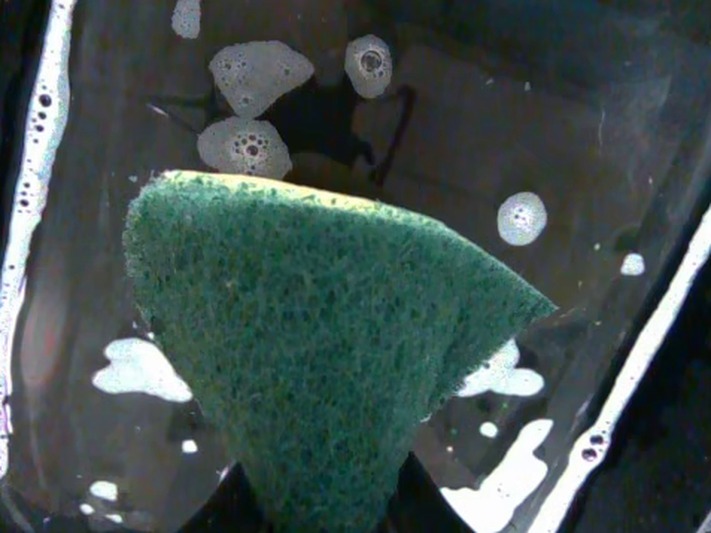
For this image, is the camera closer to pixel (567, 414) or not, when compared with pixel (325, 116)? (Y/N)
N
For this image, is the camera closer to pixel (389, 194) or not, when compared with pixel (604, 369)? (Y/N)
Y
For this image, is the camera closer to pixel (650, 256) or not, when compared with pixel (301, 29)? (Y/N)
N
